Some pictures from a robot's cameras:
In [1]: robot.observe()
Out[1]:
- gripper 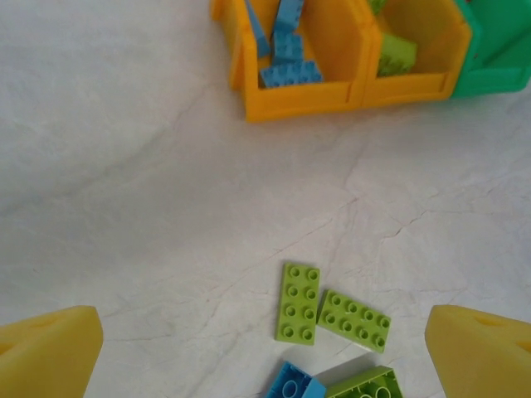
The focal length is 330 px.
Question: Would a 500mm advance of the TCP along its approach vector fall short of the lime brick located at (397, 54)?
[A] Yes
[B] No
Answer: [B]

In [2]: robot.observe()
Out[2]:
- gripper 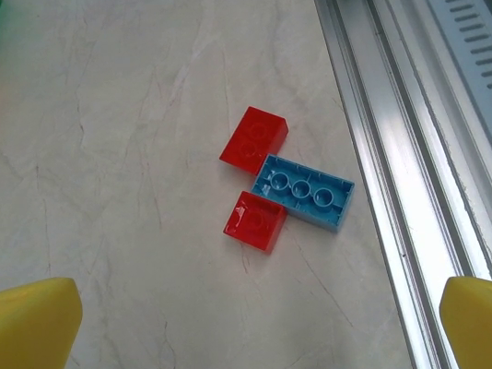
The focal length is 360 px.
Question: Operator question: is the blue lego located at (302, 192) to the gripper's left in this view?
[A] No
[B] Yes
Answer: [A]

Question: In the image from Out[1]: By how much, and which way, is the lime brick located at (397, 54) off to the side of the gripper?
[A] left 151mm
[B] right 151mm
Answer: [B]

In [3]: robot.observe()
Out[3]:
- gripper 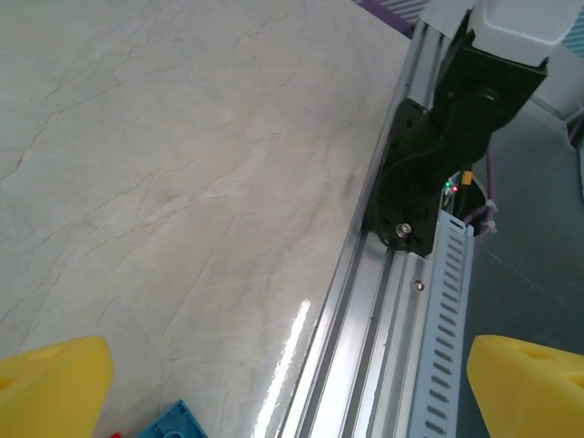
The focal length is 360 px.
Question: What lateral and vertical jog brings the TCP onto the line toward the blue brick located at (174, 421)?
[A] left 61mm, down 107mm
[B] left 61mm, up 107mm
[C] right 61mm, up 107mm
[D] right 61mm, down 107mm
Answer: [A]

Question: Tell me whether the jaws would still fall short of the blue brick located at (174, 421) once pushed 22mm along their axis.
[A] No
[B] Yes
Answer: [B]

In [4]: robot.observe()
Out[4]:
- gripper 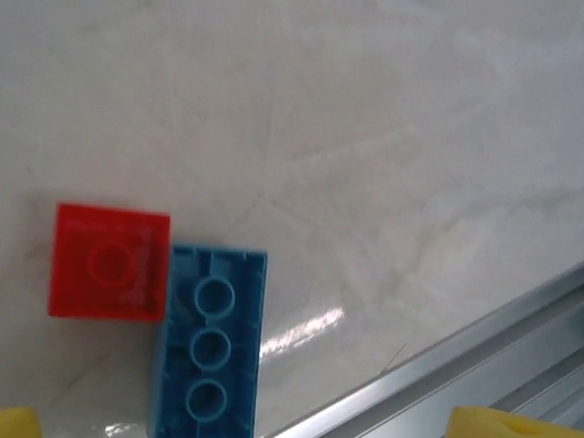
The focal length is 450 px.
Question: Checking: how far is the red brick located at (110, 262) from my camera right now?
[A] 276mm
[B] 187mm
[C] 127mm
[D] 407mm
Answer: [C]

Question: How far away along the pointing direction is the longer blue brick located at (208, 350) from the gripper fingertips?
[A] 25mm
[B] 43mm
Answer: [B]

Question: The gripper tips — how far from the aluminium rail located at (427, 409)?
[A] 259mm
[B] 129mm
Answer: [B]

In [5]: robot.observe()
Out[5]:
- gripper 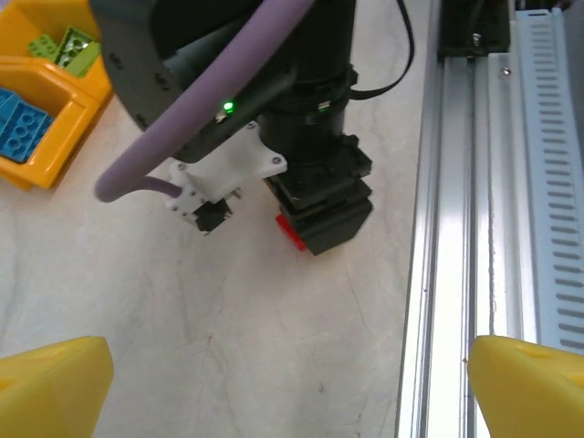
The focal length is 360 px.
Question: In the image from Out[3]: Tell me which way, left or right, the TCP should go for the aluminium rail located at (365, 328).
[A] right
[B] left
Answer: [A]

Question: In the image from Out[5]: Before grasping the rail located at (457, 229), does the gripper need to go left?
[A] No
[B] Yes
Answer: [A]

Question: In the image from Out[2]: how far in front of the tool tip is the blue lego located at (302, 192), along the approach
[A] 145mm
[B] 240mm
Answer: [A]

